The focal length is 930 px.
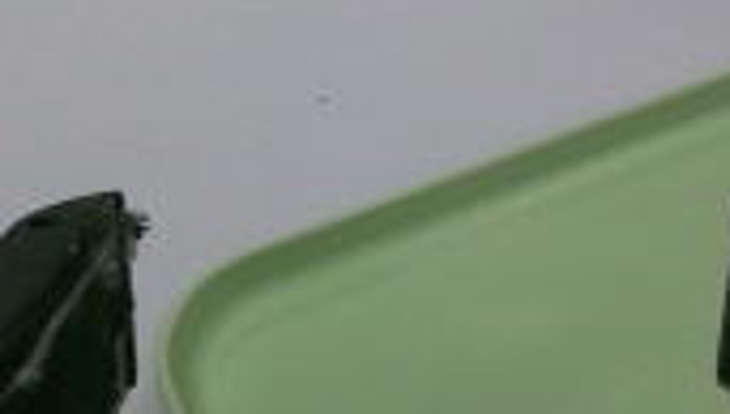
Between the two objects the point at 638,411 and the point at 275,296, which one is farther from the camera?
the point at 275,296

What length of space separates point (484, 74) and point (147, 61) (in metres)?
0.12

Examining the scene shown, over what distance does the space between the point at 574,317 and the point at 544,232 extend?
0.104 feet

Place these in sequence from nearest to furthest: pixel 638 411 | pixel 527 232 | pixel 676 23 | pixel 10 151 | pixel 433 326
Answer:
pixel 638 411, pixel 433 326, pixel 527 232, pixel 10 151, pixel 676 23

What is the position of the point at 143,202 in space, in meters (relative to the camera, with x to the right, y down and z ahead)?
(-0.069, -0.001, 0.286)

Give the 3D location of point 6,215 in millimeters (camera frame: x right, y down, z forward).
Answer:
(-111, 3, 285)

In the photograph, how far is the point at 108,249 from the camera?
0.304ft

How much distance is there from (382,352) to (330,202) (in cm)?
6.1

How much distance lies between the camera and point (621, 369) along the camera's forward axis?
0.23 meters

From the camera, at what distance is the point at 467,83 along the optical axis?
1.060ft

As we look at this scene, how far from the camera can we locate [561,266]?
25.4cm

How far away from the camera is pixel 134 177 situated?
0.29 meters

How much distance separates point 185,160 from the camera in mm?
300

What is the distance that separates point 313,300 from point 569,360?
0.07m

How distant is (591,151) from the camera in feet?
0.93

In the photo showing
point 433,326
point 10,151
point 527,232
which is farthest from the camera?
point 10,151

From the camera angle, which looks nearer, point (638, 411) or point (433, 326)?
point (638, 411)

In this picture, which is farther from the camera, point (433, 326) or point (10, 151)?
point (10, 151)

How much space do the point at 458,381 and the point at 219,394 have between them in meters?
0.06

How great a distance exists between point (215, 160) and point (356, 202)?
2.02 inches

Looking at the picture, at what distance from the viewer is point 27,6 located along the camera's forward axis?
0.38 m

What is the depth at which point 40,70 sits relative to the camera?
34.5 centimetres

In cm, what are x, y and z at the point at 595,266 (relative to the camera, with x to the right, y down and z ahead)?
(6.3, 1.6, 25.3)
